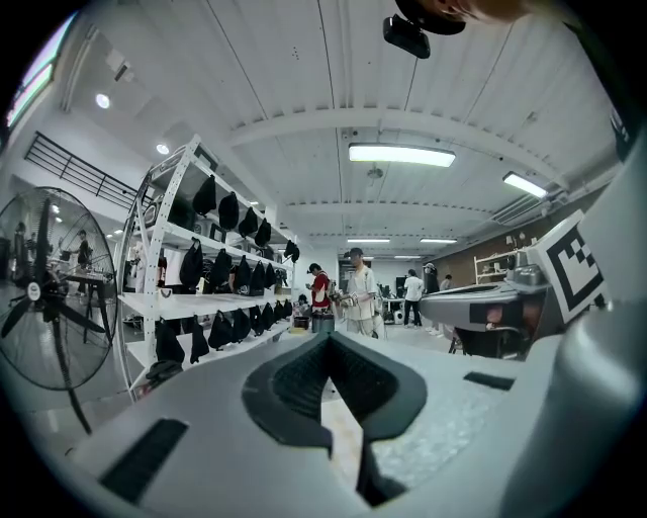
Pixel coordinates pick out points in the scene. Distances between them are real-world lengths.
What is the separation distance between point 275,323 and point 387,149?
234.7 centimetres

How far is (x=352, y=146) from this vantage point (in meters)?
1.352

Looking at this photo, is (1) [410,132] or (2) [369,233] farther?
(2) [369,233]

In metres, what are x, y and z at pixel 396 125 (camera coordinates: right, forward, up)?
(0.712, 1.164, 1.305)

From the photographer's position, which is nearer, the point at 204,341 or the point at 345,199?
the point at 204,341

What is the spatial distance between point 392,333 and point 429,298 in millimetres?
4349

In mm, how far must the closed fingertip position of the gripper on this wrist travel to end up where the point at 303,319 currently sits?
1952

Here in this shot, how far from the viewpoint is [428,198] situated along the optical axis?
2748 mm

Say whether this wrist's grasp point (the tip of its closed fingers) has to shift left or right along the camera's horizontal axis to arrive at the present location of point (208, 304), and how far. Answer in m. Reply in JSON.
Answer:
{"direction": "left", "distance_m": 0.792}

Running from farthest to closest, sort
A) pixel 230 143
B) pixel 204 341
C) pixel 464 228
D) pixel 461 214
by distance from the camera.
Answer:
1. pixel 464 228
2. pixel 461 214
3. pixel 230 143
4. pixel 204 341

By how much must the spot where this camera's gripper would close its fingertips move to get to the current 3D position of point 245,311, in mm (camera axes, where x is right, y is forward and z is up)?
(-687, 1057, -411)

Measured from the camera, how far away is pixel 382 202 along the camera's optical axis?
3.114 m

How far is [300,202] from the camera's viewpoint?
3.259 metres

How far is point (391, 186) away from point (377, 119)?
1519 mm

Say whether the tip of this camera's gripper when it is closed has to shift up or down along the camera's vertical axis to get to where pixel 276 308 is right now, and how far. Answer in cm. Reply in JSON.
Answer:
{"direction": "down", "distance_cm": 56.3}

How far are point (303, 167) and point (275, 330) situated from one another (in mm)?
2320

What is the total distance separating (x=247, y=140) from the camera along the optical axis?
4.464 ft

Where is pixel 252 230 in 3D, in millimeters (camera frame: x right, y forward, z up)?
(-619, 1212, 223)

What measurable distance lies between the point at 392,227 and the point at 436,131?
325.8 centimetres

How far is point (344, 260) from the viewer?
5.336 metres

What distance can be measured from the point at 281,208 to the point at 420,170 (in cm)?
267.0

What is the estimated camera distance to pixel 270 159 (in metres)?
1.967

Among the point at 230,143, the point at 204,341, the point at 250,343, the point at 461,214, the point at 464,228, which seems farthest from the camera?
the point at 464,228

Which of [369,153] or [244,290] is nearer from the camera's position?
[369,153]

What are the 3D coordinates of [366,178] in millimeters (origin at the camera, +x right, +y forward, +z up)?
(693, 2369, 1316)

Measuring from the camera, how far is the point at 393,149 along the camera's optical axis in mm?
1309

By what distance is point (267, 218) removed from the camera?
2.755m
